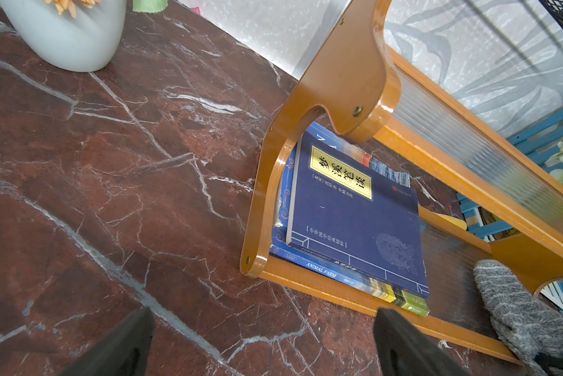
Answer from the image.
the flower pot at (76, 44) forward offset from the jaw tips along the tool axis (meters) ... 0.177
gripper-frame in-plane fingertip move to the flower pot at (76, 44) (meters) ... 0.166 left and 0.103 up
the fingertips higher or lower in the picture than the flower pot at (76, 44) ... lower
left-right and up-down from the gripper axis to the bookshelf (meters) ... 0.060 right and 0.072 up
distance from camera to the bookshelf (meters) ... 0.118
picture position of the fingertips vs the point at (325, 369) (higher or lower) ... higher
